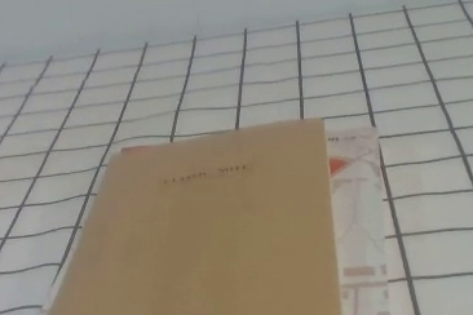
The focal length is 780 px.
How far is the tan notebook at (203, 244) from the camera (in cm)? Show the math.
Actual size ≈ 13.9 cm
Edges: (72, 259), (333, 230)
Size in the image = √((333 − 72)² + (259 − 230)²) = 263 px
Depth = focal length × actual size / size in the image = 780 × 13.9 / 263 = 41.2 cm
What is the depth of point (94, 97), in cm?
66.9
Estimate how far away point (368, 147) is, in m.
0.480
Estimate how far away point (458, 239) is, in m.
0.417
